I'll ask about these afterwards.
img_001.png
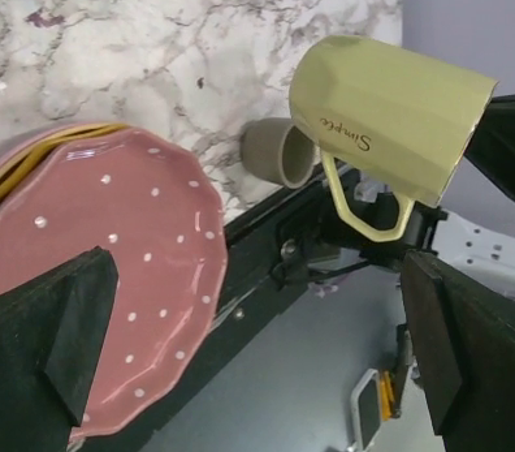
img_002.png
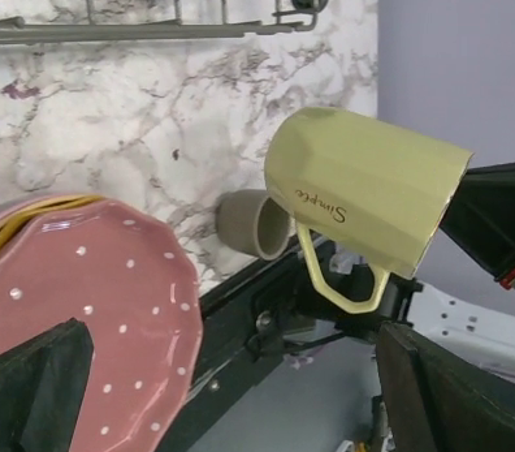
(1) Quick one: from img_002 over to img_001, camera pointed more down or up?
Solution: down
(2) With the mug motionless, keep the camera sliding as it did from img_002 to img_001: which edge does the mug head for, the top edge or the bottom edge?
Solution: the top edge
